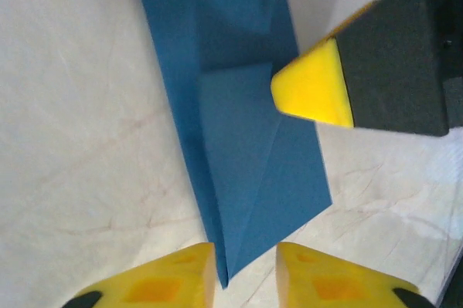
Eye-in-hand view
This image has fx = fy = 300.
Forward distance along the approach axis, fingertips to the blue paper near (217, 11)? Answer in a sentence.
For the fingertips to be even with the blue paper near (217, 11), the arm must advance 0.088 meters.
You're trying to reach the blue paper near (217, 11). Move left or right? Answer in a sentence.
To grasp the blue paper near (217, 11), the jaws have to slide left.
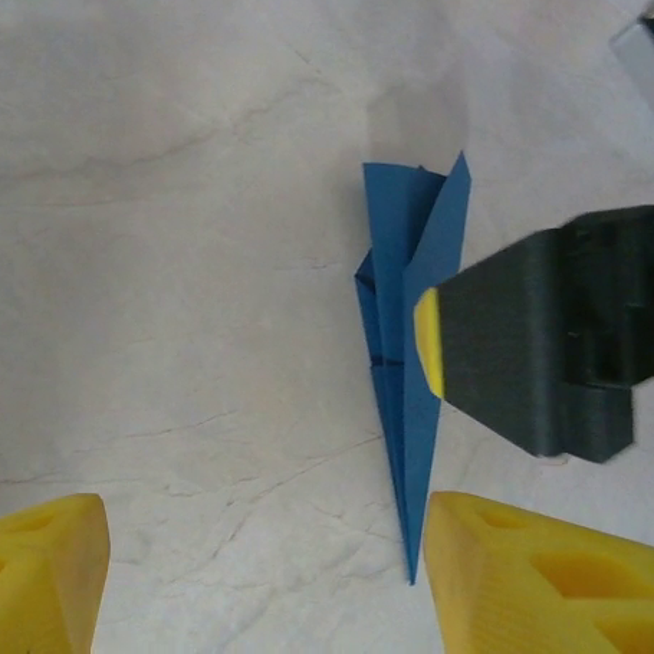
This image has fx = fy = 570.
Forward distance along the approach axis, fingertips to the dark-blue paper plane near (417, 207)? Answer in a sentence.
For the fingertips to be even with the dark-blue paper plane near (417, 207), the arm must advance 0.208 meters.
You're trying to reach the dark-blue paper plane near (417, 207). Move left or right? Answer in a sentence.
To grasp the dark-blue paper plane near (417, 207), the jaws have to slide right.
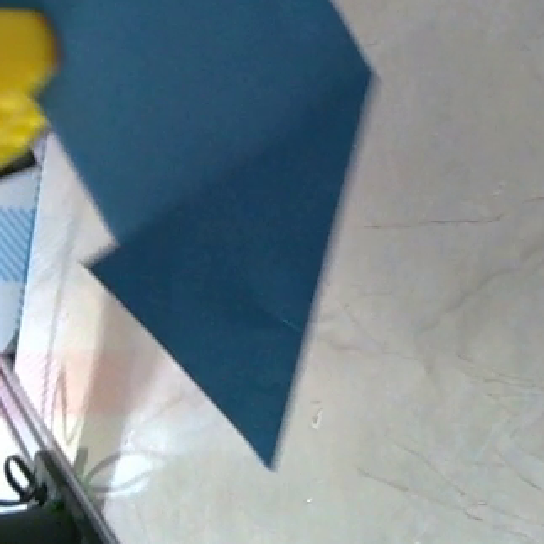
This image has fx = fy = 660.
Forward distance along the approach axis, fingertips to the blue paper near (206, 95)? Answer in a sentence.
For the fingertips to be even with the blue paper near (206, 95), the arm must advance 0.097 meters.
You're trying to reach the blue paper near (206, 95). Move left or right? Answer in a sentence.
To grasp the blue paper near (206, 95), the jaws have to slide left.
